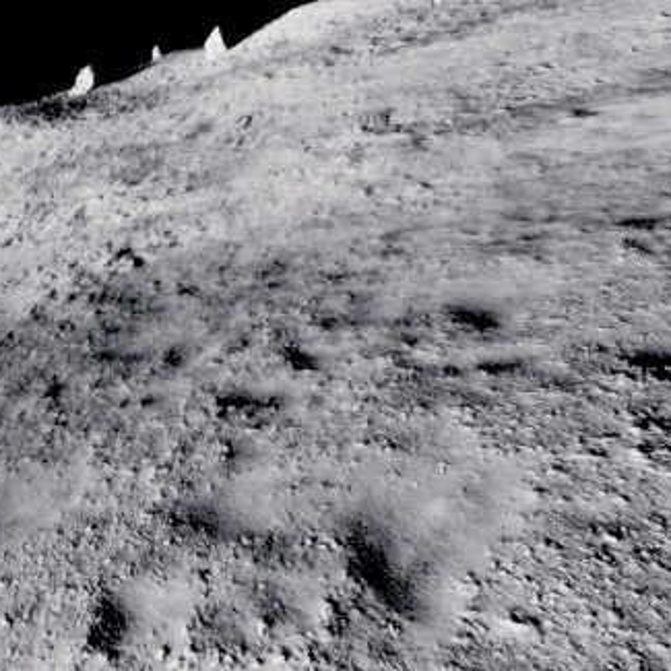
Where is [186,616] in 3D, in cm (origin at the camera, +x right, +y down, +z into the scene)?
(-101, 191, 421)

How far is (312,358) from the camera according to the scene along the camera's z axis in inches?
311

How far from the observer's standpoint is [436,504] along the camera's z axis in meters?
4.68

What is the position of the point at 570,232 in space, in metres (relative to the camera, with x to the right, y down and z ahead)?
(3.13, -1.34, 9.74)

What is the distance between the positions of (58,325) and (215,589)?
1024cm

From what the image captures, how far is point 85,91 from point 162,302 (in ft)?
212

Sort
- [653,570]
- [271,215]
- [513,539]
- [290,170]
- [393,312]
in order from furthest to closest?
[290,170], [271,215], [393,312], [513,539], [653,570]

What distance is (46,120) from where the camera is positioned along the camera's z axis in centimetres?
5946

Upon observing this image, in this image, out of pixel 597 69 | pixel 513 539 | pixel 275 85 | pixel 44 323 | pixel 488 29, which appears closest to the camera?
pixel 513 539

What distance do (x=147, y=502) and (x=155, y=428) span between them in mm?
1566

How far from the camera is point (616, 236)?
29.7 feet

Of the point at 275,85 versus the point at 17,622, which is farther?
the point at 275,85

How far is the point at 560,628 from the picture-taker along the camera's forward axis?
11.4 ft

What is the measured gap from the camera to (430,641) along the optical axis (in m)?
3.57

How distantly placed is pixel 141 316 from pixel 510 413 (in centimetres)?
820

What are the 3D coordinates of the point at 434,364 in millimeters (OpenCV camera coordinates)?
(958, 325, 6861)

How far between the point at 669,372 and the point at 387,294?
14.3 feet

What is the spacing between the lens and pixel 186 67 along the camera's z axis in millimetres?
67147

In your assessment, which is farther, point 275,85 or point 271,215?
point 275,85

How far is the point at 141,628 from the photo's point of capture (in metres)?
4.19

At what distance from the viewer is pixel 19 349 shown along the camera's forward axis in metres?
12.1

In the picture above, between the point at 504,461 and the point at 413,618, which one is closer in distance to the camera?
the point at 413,618

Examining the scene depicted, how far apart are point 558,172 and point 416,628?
11.0m
